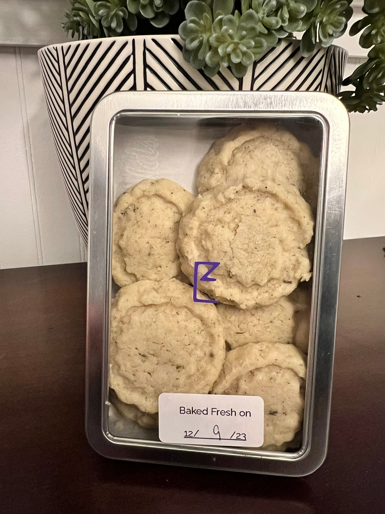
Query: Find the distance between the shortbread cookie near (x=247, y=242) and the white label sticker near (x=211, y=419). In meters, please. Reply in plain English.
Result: Approximately 0.091 meters.
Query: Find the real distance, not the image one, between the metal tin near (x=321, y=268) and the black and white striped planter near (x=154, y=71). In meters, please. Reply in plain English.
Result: Around 0.132 meters, point to point.
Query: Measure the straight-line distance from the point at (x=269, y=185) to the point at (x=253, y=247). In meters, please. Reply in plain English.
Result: Looks like 0.033 meters.
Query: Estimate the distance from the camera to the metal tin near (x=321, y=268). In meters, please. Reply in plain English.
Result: I'd estimate 0.242 meters.
